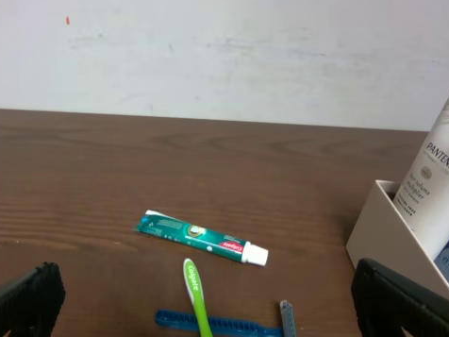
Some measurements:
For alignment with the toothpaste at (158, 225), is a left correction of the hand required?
Yes.
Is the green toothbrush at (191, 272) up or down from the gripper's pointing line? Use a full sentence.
In the gripper frame, the vertical direction toward the green toothbrush at (191, 272) is down.
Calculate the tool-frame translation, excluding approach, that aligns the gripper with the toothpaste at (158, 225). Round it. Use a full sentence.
The alignment correction needed for the toothpaste at (158, 225) in the end effector's frame is 4 cm left and 13 cm down.
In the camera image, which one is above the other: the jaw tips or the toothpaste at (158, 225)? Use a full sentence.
The toothpaste at (158, 225) appears above the jaw tips in the camera image.
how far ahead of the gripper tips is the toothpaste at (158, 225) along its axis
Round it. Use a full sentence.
Depth-wise, along the approach, the toothpaste at (158, 225) lies in front of the fingers by 20 cm.
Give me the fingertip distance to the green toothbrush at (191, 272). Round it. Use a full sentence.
Distance from the claw tips to the green toothbrush at (191, 272) is estimated at 19 cm.
